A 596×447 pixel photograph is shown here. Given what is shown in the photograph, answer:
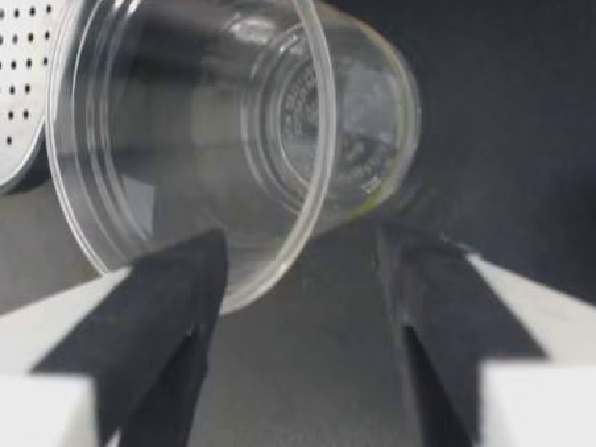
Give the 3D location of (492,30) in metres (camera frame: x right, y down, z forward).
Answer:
(0.049, -0.049, 0.216)

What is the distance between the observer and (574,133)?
0.672 ft

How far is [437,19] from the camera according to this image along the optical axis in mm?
225

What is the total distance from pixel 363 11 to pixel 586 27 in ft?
0.21

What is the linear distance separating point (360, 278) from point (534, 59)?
0.254 ft

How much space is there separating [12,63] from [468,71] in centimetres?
16.6

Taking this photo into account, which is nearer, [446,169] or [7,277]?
[446,169]

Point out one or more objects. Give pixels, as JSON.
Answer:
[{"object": "cup", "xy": [238, 107]}]

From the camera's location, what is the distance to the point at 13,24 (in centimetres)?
29.4

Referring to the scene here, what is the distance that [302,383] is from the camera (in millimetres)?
258

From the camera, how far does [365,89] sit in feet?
0.74

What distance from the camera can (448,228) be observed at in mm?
225

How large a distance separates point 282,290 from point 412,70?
0.08m

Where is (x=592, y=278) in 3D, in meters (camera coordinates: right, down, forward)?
(0.071, 0.013, 0.203)

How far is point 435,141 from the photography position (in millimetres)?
227

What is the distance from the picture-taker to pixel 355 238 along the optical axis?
24.5cm

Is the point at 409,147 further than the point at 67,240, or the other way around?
the point at 67,240

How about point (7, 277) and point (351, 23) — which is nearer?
point (351, 23)
